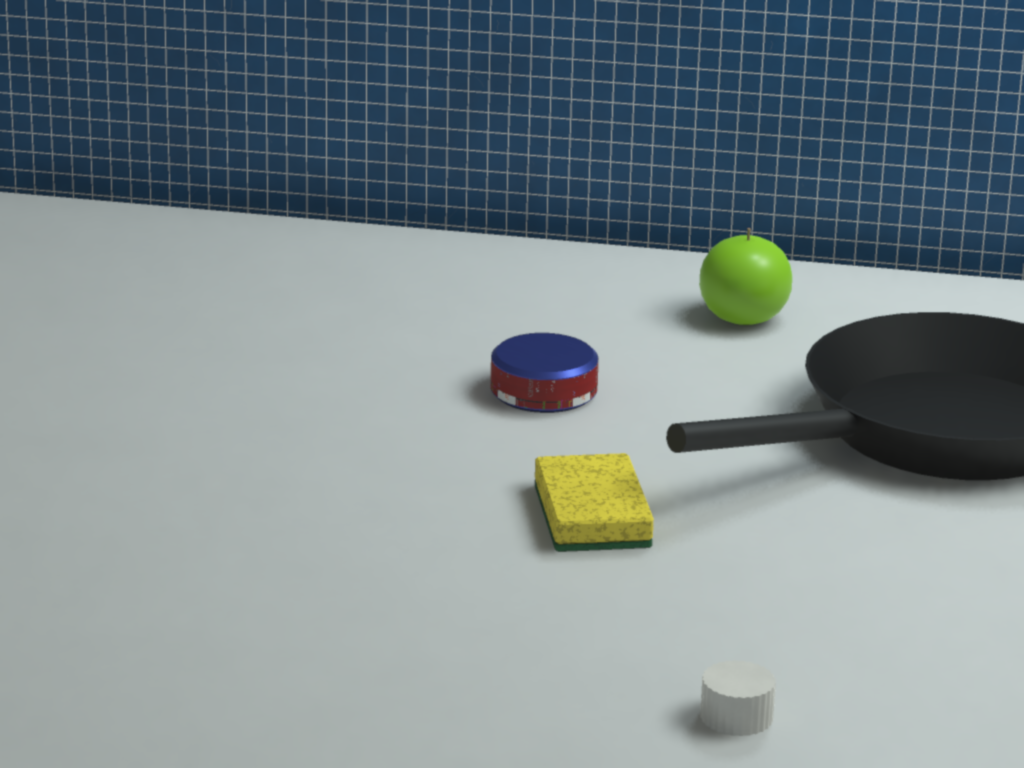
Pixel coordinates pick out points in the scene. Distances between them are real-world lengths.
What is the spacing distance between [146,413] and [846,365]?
1.819 feet

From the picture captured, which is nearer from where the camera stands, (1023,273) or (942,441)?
(942,441)

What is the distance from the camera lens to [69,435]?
7.265 feet

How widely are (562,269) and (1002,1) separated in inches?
17.38

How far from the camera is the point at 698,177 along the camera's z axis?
259.3cm

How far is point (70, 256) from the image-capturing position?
2.541 metres

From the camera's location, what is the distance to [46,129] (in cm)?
268.6

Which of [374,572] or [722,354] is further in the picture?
[722,354]

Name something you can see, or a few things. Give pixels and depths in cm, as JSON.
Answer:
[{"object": "can", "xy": [544, 372], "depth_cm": 225.6}]

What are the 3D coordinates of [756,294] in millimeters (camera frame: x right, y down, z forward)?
(202, -74, 2397)

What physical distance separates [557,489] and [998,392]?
1.386ft

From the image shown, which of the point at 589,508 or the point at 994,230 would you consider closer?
the point at 589,508

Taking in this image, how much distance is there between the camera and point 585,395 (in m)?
2.276

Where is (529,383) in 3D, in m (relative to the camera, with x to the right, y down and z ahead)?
(0.014, 0.000, 2.257)

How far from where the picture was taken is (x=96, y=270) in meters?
2.513

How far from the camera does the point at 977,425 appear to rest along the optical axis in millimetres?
2258

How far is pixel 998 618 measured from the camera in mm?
1987

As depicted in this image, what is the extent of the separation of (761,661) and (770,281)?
0.545 m
